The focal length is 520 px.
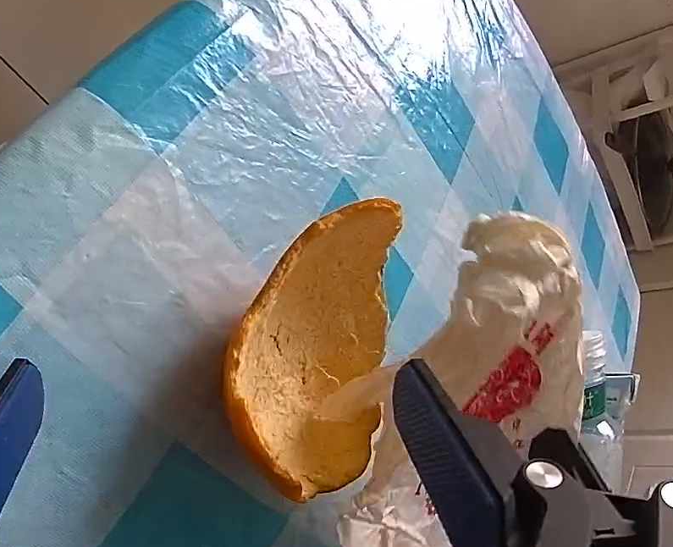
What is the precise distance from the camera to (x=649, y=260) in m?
1.03

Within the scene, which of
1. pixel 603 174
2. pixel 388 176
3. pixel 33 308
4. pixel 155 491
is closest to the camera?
pixel 33 308

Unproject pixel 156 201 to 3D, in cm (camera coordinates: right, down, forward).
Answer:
(-4.9, -2.0, 13.6)

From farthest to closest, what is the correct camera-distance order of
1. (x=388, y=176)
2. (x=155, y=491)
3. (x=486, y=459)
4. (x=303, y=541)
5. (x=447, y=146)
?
(x=447, y=146) > (x=388, y=176) > (x=303, y=541) > (x=155, y=491) > (x=486, y=459)

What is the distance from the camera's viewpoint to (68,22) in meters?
0.52

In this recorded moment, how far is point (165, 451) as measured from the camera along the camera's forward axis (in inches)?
5.22

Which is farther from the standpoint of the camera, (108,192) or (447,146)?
(447,146)

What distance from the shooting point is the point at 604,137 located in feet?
2.67

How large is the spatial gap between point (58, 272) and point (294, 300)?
0.198 ft

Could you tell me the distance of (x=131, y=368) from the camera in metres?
0.13

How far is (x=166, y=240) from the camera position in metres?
0.14

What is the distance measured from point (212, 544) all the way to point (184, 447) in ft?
0.11

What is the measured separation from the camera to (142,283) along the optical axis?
0.13 metres

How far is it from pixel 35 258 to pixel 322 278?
2.94 inches

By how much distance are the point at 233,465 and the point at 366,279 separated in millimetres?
68

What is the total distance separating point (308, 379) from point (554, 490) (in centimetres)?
7.7

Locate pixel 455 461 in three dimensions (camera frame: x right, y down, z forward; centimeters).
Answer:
(2.3, 3.4, 9.0)

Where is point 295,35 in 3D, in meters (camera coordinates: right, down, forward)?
(-0.013, -0.089, 0.182)

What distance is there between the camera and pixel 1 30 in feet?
1.51

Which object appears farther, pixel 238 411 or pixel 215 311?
pixel 215 311

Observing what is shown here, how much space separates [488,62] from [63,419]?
0.998 ft

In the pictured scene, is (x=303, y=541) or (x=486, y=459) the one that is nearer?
(x=486, y=459)

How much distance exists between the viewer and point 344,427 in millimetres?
142
